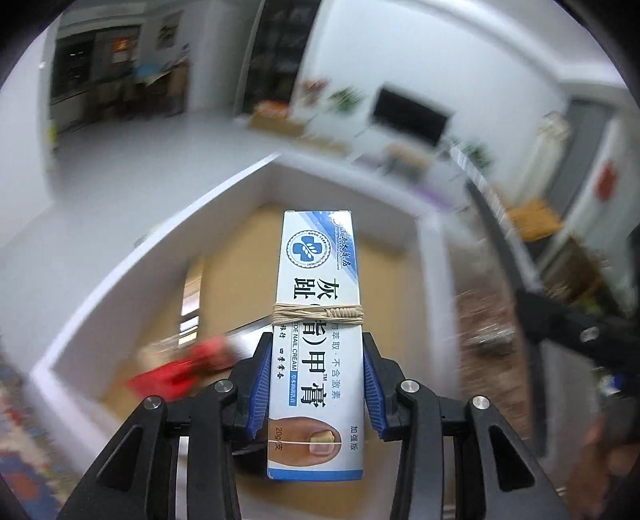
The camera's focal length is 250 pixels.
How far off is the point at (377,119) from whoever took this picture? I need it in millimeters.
Around 2504 millimeters.
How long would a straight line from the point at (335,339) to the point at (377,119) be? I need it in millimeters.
3161 millimeters
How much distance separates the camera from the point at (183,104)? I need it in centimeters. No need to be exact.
That's 275 centimeters.
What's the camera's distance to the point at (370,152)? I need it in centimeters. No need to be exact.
Looks like 288 centimeters.
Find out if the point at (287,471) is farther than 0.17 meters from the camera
No
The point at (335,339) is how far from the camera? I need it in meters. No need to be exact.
0.11 meters or so.
